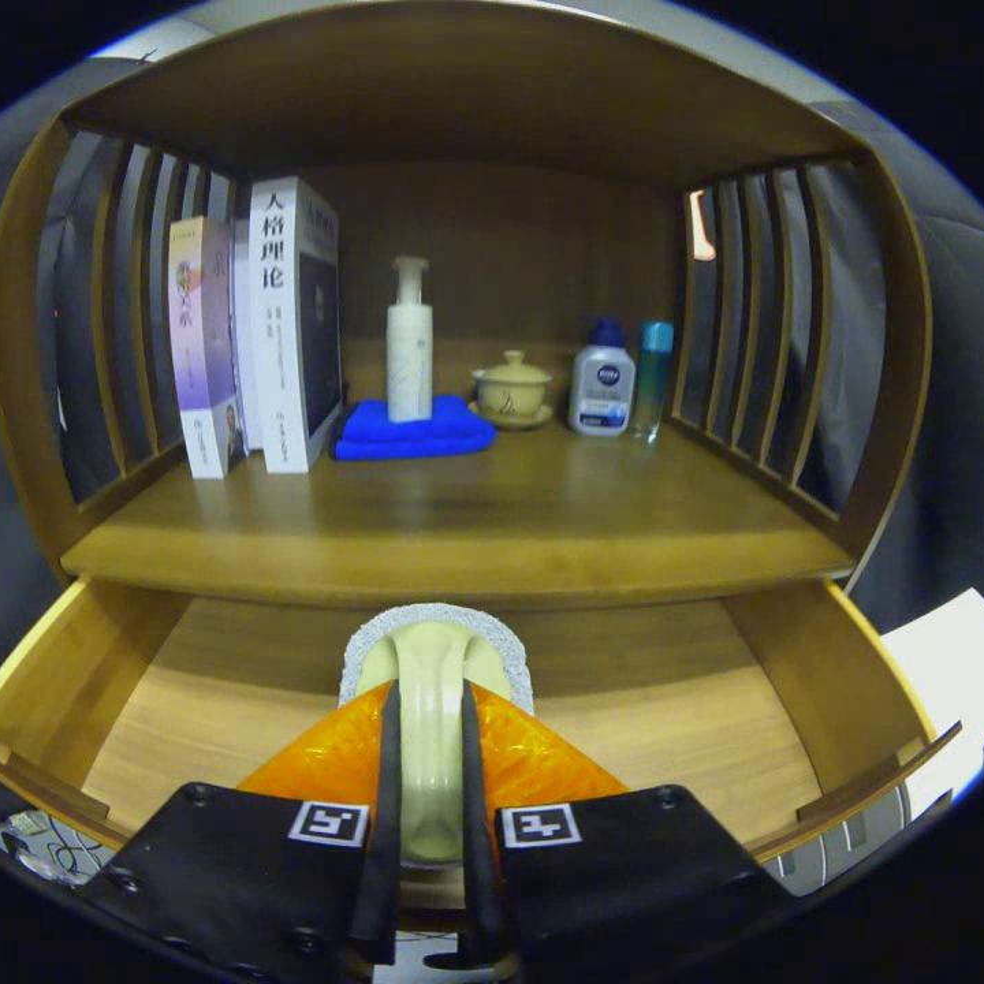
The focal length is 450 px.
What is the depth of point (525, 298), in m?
0.435
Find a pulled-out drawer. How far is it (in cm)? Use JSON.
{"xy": [653, 725], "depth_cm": 22.9}
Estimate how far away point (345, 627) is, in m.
0.318
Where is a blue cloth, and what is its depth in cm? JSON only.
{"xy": [413, 429], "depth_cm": 35.7}
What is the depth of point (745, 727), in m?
0.212
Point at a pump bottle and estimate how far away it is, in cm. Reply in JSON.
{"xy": [407, 342], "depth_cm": 37.0}
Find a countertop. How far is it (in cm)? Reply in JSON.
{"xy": [502, 526], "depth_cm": 26.1}
